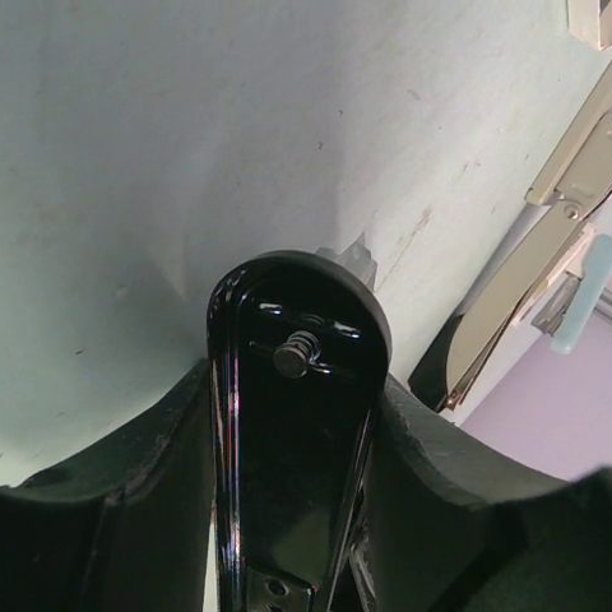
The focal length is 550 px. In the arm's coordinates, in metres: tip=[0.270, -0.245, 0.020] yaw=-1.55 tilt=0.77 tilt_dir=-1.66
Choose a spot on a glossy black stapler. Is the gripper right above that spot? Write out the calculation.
Glossy black stapler: pixel (298, 318)
Where the gripper would land: (248, 335)
Offset right in the image ≈ -0.006 m, ignoring height (the point only appears right of the landing spot because of the viewpoint)
Offset up in the image ≈ 0.042 m
Image right, in the arm's axes = (cos(yaw), sin(yaw)) = (cos(-1.55), sin(-1.55)) = (0.021, -1.000)
Image up, in the arm's axes = (-sin(yaw), cos(yaw)) = (1.000, 0.021)
Move = offset right × image right + offset up × image up = -0.006 × (0.021, -1.000) + 0.042 × (1.000, 0.021) = (0.042, 0.007) m
New position = tip + move = (0.270, -0.245) + (0.042, 0.007) = (0.312, -0.238) m
Length of the move = √(0.042² + 0.007²) = 0.043 m
Lined up (within 0.02 m)? 0.043 ≥ 0.02, so no
